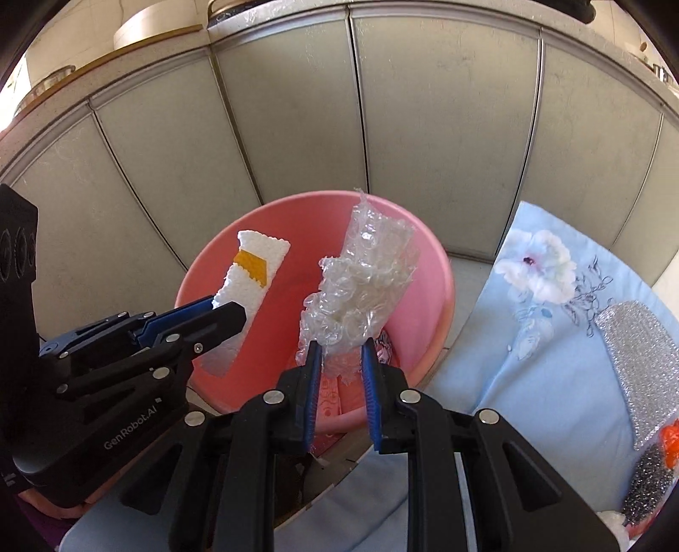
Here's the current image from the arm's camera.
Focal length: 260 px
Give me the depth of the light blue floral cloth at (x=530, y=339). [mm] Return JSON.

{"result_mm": 136}

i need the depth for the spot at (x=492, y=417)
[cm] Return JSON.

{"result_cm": 6.1}

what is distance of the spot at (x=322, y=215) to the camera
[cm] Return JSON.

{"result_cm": 26.9}

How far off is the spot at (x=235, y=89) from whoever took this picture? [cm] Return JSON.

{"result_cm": 52.4}

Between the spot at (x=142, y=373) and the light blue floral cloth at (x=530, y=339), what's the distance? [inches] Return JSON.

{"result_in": 8.3}

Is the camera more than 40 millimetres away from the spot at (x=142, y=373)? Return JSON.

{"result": true}

